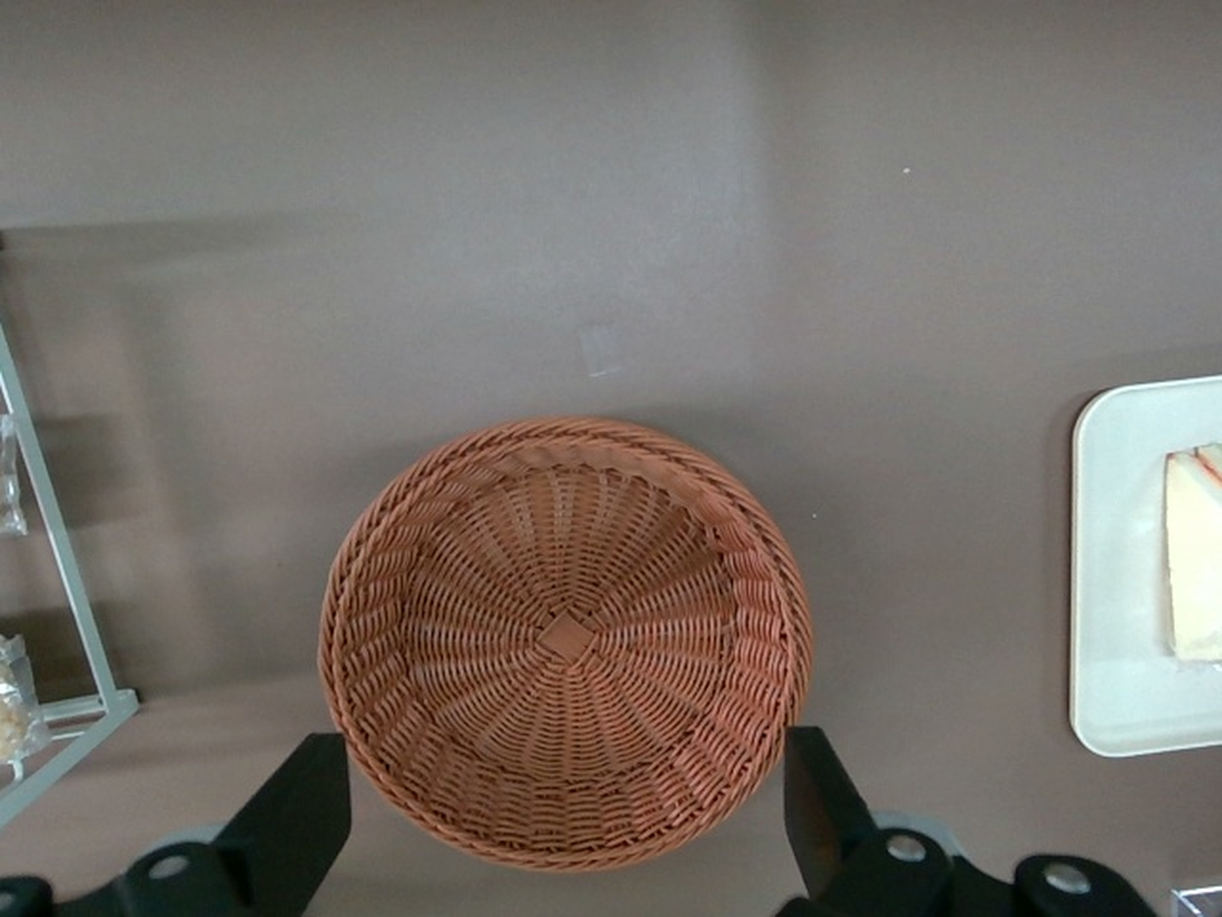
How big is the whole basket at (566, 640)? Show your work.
True size ≈ 29.3 cm
Opposite edges: (321, 644), (810, 644)
Apparent size = 810 - 321 = 489 px
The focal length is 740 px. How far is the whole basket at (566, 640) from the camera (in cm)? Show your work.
Distance = focal length × true size / apparent size = 740 × 29.3 / 489 = 44.3 cm
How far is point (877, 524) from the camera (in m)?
0.50
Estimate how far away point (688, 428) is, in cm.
47.9
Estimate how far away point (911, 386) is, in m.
0.48
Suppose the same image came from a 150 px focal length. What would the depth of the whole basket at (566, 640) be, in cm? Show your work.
Distance = focal length × true size / apparent size = 150 × 29.3 / 489 = 9.0 cm
